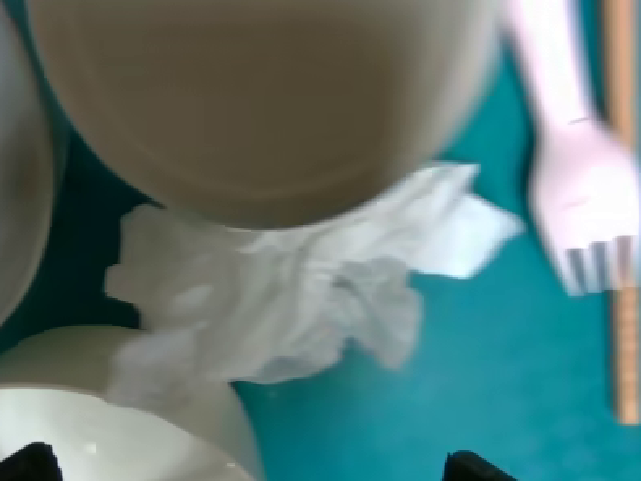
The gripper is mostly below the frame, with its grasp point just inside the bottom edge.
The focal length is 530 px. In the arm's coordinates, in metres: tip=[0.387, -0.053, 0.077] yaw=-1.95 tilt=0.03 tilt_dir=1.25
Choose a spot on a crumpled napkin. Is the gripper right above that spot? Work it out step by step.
Crumpled napkin: pixel (284, 300)
Spot straight below the gripper: (255, 342)
Gap right in the image ≈ 0.007 m
Gap up in the image ≈ 0.009 m
Image right, in the arm's axes = (cos(yaw), sin(yaw)) = (cos(-1.95), sin(-1.95)) = (-0.370, -0.929)
Image up, in the arm's axes = (-sin(yaw), cos(yaw)) = (0.929, -0.370)
Move = gap right × image right + gap up × image up = 0.007 × (-0.370, -0.929) + 0.009 × (0.929, -0.370) = (0.006, -0.010) m
Goal = tip + move = (0.387, -0.053) + (0.006, -0.010) = (0.393, -0.063) m
Distance to move = √(0.006² + (-0.010)²) = 0.012 m
Lined up (within 0.02 m)? 0.012 < 0.02, so yes
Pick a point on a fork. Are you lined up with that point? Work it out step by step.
Fork: pixel (583, 170)
Spot straight below the gripper: (255, 342)
Gap right in the image ≈ 0.085 m
Gap up in the image ≈ 0.039 m
Image right, in the arm's axes = (cos(yaw), sin(yaw)) = (cos(-1.95), sin(-1.95)) = (-0.370, -0.929)
Image up, in the arm's axes = (-sin(yaw), cos(yaw)) = (0.929, -0.370)
Move = gap right × image right + gap up × image up = 0.085 × (-0.370, -0.929) + 0.039 × (0.929, -0.370) = (0.005, -0.093) m
Goal = tip + move = (0.387, -0.053) + (0.005, -0.093) = (0.392, -0.146) m
Distance to move = √(0.005² + (-0.093)²) = 0.093 m
Lined up (within 0.02 m)? 0.093 ≥ 0.02, so no
